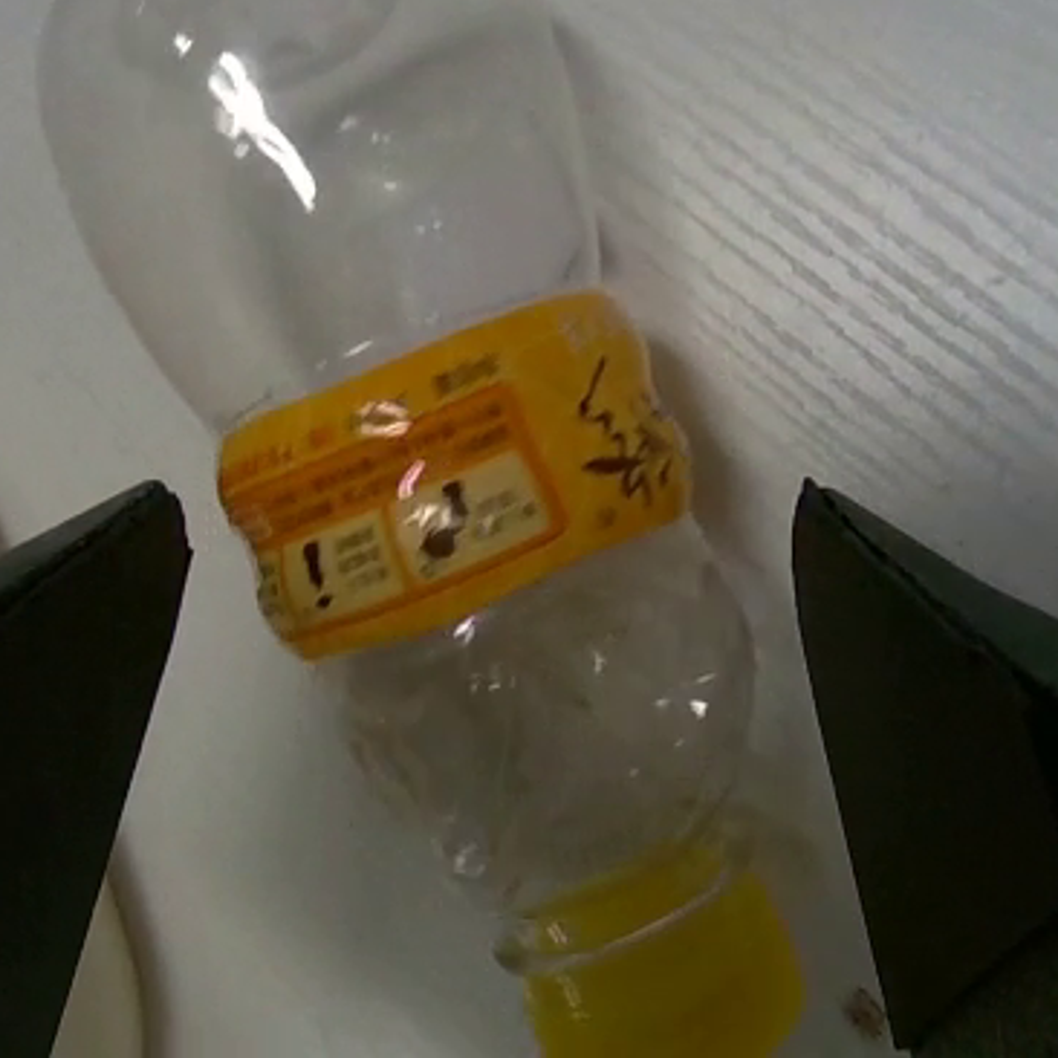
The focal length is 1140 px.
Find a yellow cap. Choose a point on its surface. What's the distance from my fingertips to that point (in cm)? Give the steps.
Where the fingertips would meet: pixel (487, 508), depth ≈ 14.9 cm
Yellow cap: pixel (666, 958), depth ≈ 12.7 cm
Forward = object depth − fingertip depth = 12.7 − 14.9 = -2.2 cm
Right of the fingertips ≈ 2.1 cm
Down from the fingertips ≈ 4.9 cm
Distance = √(forward² + right² + down²) = √((-2.2)² + 2.1² + 4.9²) = 5.8 cm
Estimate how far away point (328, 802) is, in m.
0.180
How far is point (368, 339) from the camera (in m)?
0.132
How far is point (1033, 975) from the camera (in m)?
0.079
